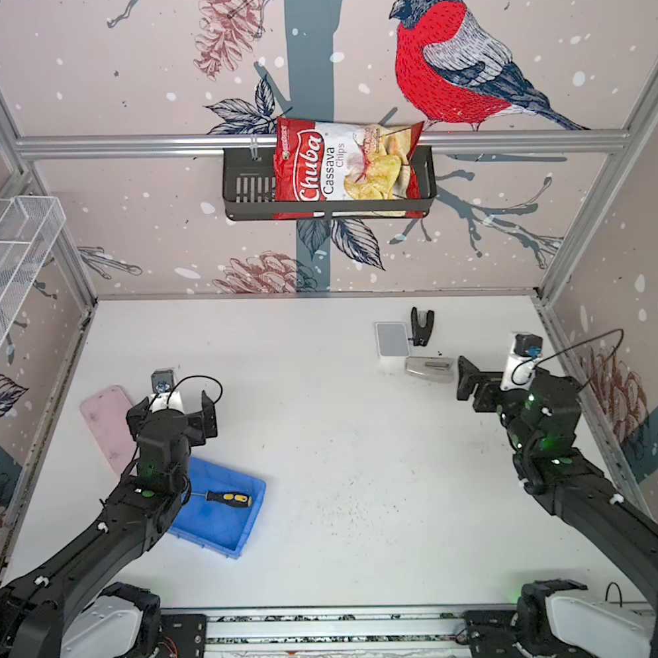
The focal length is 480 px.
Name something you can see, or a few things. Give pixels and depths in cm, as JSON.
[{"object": "black stapler", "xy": [420, 333], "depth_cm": 113.1}, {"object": "red cassava chips bag", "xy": [316, 160], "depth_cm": 89.2}]
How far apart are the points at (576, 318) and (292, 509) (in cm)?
83.1
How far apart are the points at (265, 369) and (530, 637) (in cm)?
66.9
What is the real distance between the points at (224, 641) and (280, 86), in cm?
95.9
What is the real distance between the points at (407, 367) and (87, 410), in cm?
69.2
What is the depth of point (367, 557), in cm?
83.6
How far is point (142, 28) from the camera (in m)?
0.814
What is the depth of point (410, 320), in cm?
118.2
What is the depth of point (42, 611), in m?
0.429
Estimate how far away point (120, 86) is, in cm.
88.7
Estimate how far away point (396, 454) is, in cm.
95.5
